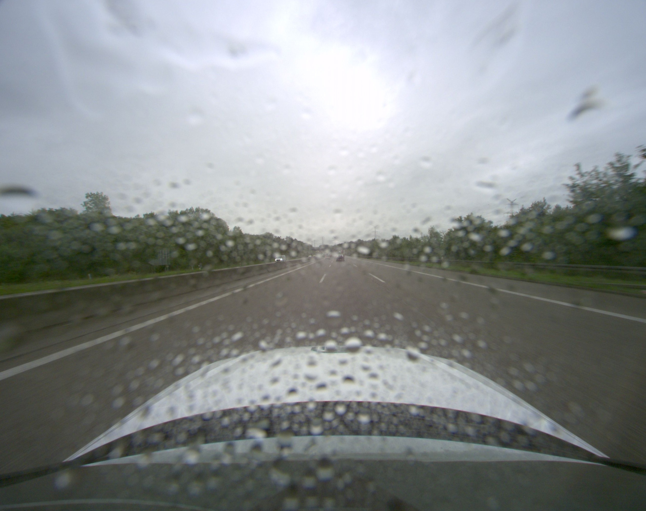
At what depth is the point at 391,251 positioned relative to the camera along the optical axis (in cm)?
6322

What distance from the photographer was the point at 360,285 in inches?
458

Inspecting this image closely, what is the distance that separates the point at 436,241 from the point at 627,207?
956 inches

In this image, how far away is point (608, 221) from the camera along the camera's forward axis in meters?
15.3

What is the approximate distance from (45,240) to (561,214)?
66.6 m

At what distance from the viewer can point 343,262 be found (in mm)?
52273

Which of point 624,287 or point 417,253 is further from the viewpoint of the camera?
point 417,253

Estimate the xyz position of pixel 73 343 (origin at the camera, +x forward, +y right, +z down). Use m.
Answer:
(4.37, -4.60, 1.60)

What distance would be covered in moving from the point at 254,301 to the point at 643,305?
434 inches

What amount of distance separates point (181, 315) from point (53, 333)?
91.8 inches

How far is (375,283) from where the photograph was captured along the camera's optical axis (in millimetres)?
12549

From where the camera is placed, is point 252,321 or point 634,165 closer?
point 252,321

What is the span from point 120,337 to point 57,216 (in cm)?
7071

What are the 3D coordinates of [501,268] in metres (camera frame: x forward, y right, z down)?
(17.72, 12.73, 1.06)

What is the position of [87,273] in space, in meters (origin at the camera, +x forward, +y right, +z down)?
(40.27, -40.00, 3.16)

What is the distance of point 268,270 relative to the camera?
23.1 metres

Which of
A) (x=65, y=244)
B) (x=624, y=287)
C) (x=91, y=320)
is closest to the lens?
(x=91, y=320)

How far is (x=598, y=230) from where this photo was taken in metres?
13.4

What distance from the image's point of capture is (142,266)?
149 feet

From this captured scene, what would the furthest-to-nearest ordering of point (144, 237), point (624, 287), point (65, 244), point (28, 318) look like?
point (144, 237)
point (65, 244)
point (624, 287)
point (28, 318)

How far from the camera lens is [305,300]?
26.8ft

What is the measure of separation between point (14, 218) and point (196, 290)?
7178cm

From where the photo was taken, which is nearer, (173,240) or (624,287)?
(624,287)
